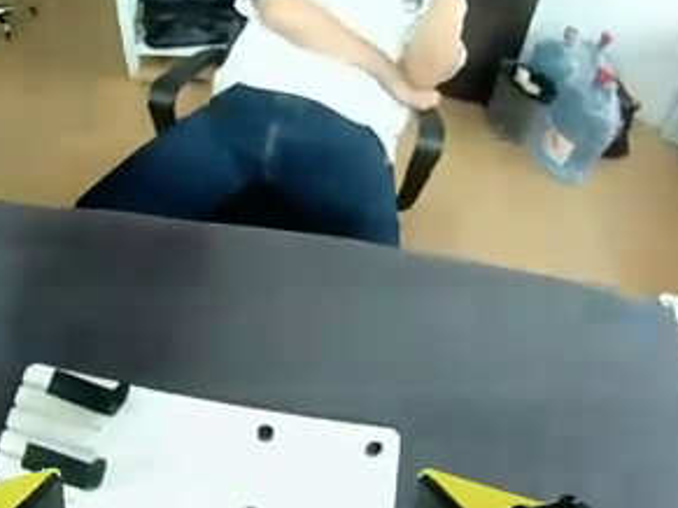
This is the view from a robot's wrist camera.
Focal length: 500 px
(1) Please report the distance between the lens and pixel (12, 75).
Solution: 1.88 metres
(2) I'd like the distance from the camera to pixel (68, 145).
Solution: 1.61 metres
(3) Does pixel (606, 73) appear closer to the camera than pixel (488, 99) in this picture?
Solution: yes
